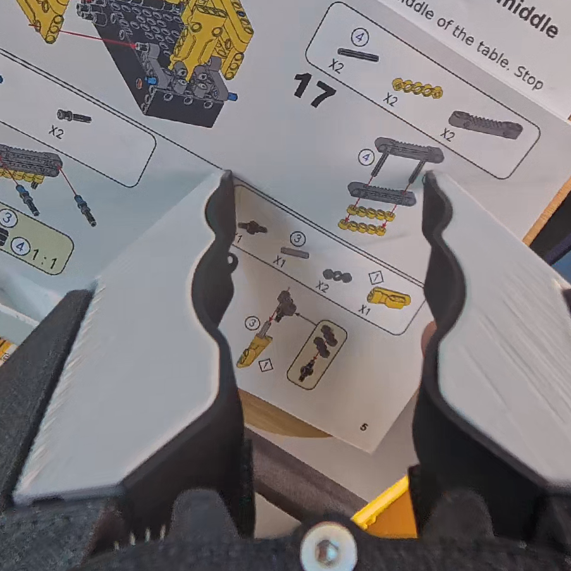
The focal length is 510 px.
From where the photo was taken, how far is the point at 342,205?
145 mm

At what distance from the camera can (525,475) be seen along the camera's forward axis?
0.064m

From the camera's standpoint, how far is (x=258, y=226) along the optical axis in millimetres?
151

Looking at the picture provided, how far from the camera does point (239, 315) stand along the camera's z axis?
16.2 centimetres

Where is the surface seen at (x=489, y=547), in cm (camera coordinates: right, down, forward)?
(2.1, 2.6, 5.4)

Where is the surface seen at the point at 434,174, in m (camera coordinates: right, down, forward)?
(0.039, -0.030, 0.125)

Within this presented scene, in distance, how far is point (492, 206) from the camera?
145 mm

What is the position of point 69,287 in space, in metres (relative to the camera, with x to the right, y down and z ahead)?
(-0.066, -0.002, 0.169)

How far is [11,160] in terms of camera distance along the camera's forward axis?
15.6cm

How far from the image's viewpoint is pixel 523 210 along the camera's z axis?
0.478ft

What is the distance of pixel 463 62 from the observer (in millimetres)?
130

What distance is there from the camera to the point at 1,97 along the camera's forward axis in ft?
0.488
